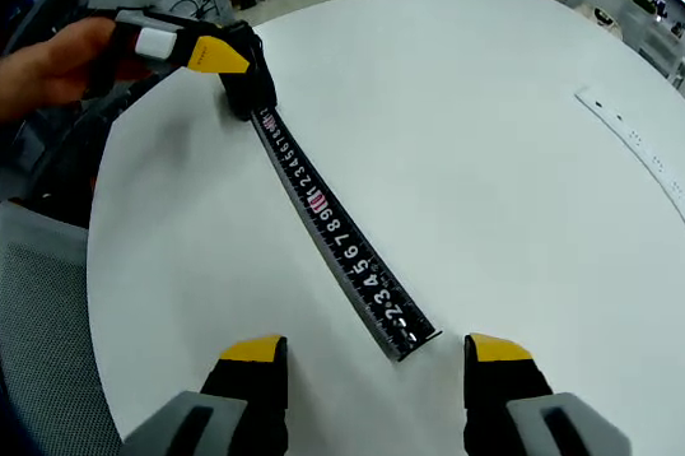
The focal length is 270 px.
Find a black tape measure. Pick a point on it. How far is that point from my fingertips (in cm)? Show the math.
Where the fingertips would meet: pixel (387, 334), depth ≈ 12.5 cm
Black tape measure: pixel (383, 305), depth ≈ 13.6 cm
Ahead = object depth - fingertip depth = 13.6 - 12.5 = 1.1 cm
Right of the fingertips ≈ -0.2 cm
Down from the fingertips ≈ -1.3 cm
Distance = √(ahead² + right² + down²) = √(1.1² + (-0.2)² + (-1.3)²) = 1.7 cm
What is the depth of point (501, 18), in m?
0.36
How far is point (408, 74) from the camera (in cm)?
25.4
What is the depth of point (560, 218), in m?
0.17
